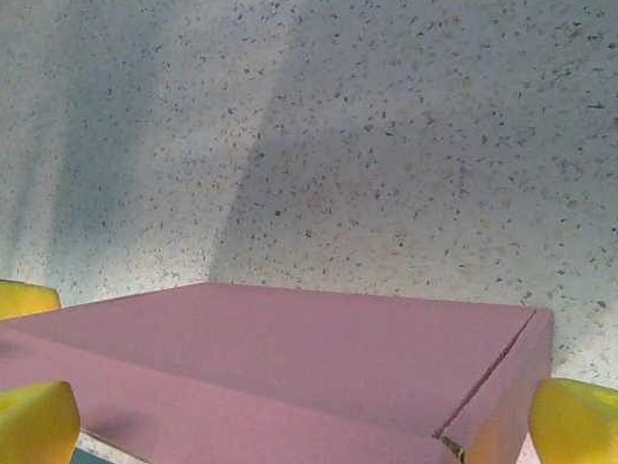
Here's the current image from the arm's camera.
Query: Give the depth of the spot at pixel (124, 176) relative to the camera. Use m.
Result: Roughly 0.347 m.
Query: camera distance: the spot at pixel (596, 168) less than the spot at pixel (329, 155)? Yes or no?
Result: Yes
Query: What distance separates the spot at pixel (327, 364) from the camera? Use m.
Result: Estimated at 0.122 m.
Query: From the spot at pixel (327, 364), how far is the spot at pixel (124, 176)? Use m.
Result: Roughly 0.280 m in a straight line.
